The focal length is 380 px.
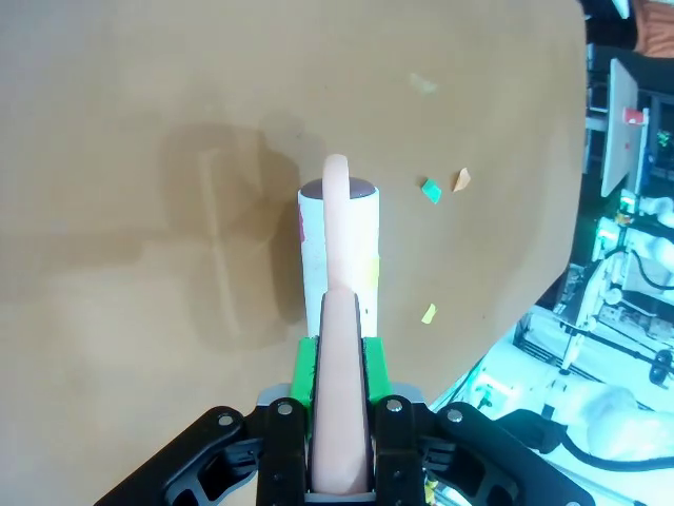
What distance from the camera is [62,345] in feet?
0.51

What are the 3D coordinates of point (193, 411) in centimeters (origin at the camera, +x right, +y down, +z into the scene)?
(-9.1, 9.7, 22.0)

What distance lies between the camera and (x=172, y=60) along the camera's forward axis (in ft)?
0.51

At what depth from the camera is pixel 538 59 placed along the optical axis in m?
0.42

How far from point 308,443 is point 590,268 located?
183.8 cm

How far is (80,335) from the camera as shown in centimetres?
16.1

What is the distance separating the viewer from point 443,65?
28.7 centimetres

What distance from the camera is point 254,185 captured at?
8.18 inches

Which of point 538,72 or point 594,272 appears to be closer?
point 538,72

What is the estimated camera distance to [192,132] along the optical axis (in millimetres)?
175

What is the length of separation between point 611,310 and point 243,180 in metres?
4.55

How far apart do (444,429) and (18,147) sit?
194 mm

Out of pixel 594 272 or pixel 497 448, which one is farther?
pixel 594 272

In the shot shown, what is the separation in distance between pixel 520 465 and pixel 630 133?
2.27 meters

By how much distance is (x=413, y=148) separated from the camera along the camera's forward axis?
11.37 inches

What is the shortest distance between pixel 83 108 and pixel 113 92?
0.62 inches

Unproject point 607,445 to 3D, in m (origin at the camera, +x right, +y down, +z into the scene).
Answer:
(0.504, 0.346, 0.521)

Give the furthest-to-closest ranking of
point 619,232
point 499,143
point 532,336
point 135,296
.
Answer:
point 532,336 → point 619,232 → point 499,143 → point 135,296

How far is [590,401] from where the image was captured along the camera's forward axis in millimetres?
635

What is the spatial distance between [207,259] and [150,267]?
0.109ft

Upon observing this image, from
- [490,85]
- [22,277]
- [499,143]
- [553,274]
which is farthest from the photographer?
[553,274]

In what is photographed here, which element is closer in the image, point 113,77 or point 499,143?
point 113,77

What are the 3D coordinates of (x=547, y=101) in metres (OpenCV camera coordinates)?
(0.309, -0.230, 0.467)
